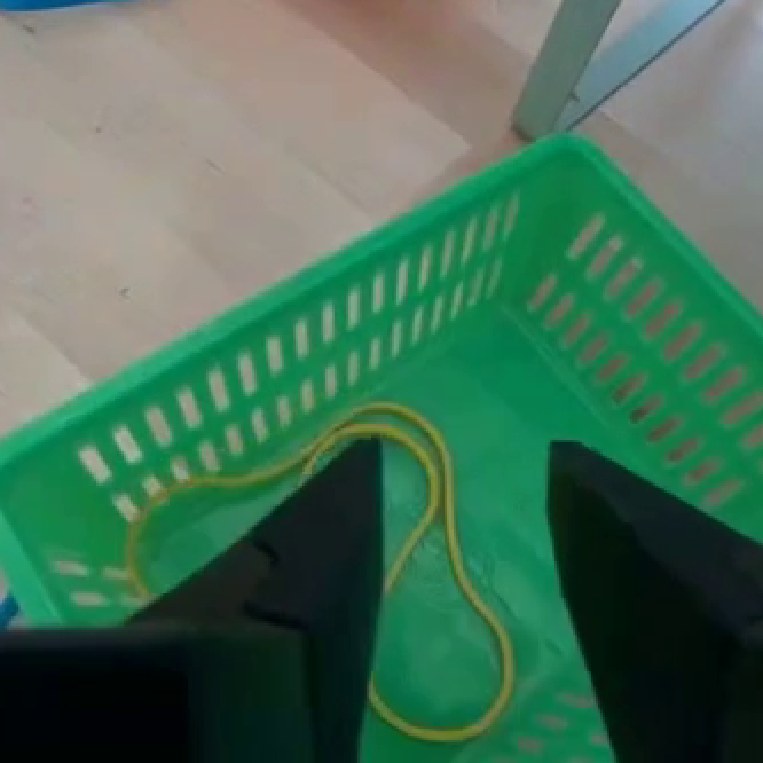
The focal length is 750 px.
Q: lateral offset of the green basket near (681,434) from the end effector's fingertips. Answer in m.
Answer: The side-to-side move that centers the gripper on the green basket near (681,434) is 0.062 meters right.
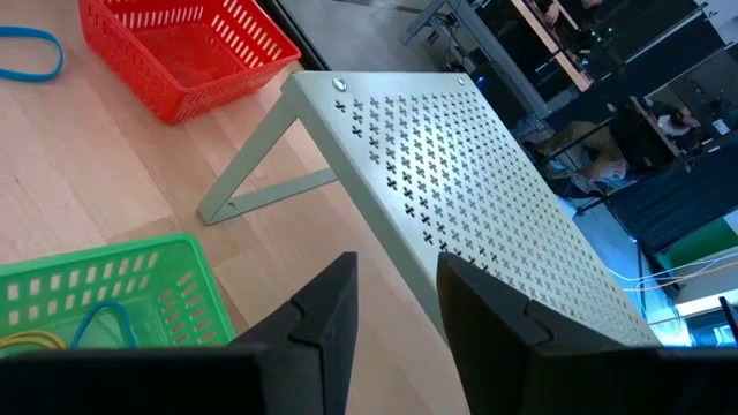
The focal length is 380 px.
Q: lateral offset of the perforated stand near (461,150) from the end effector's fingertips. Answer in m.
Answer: The side-to-side move that centers the gripper on the perforated stand near (461,150) is 0.057 meters right.
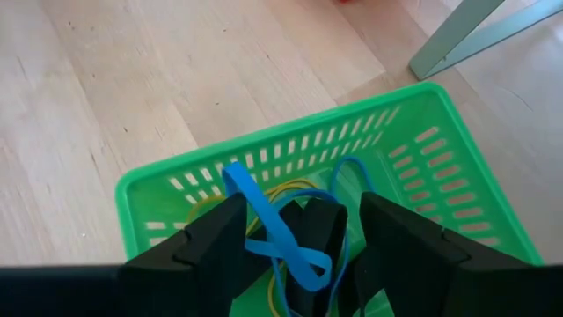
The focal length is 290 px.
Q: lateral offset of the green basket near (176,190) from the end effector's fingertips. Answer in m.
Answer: The side-to-side move that centers the gripper on the green basket near (176,190) is 0.060 meters left.
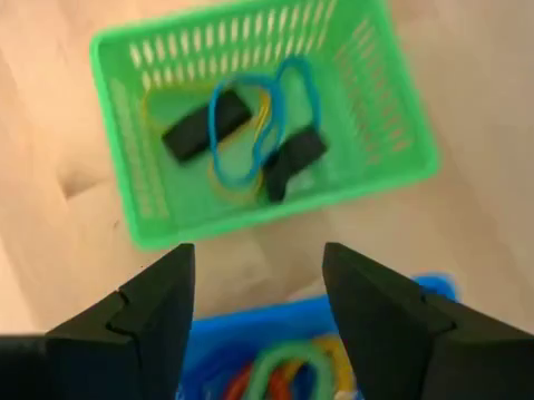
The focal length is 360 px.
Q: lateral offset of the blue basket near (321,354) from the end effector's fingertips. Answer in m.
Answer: The side-to-side move that centers the gripper on the blue basket near (321,354) is 0.038 meters right.
